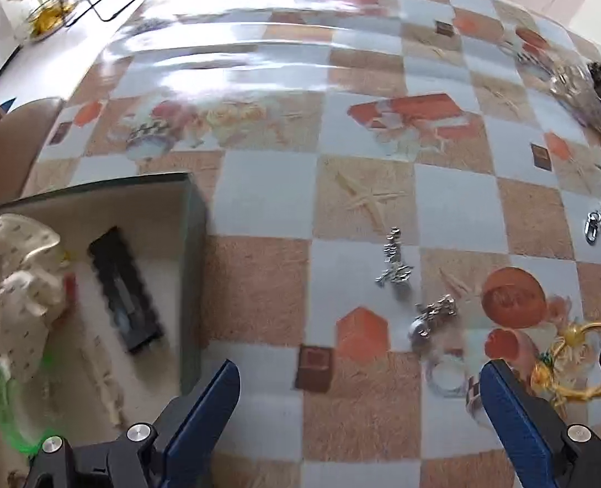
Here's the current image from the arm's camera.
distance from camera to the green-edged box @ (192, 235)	183 mm
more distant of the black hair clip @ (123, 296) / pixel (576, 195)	pixel (576, 195)
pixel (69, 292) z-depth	187 mm
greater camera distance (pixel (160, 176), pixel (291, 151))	pixel (291, 151)
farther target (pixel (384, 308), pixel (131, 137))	pixel (131, 137)
